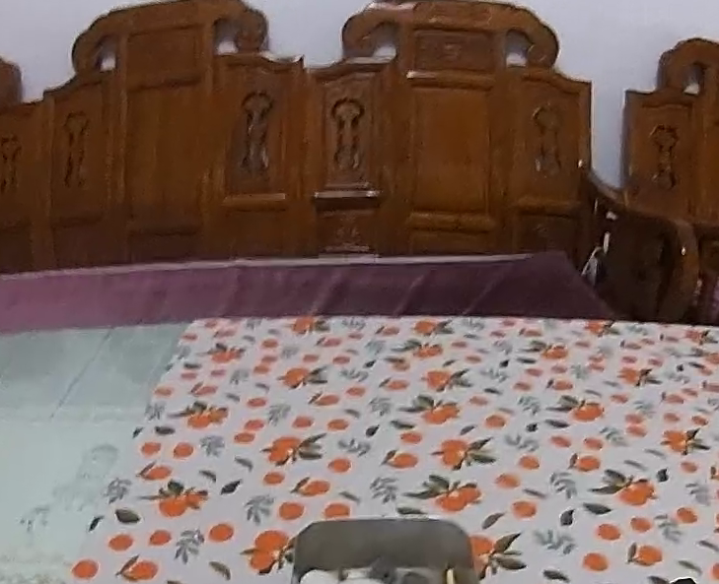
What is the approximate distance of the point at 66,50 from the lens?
1421 millimetres

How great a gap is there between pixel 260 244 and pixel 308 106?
35.5cm

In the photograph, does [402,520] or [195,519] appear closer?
[402,520]

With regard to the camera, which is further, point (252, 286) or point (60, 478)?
point (252, 286)

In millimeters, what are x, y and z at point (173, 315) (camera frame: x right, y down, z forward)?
(-365, 36, 1154)

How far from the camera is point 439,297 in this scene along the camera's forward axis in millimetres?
1217

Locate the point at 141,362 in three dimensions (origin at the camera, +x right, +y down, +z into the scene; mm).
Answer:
(-280, 82, 742)

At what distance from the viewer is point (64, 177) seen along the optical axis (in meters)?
1.46

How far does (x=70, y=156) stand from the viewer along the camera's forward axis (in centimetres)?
144.9

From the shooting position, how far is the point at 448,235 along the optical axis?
1.45m

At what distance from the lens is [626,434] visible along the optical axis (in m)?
0.59

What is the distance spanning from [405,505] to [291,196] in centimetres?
106.1

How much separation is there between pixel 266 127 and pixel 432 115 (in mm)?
395

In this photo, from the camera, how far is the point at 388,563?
0.42 meters

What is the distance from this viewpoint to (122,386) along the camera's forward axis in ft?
2.27

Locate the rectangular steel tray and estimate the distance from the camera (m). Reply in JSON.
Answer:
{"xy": [390, 539], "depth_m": 0.411}

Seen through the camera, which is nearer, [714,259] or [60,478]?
[60,478]

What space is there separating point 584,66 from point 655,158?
299 mm
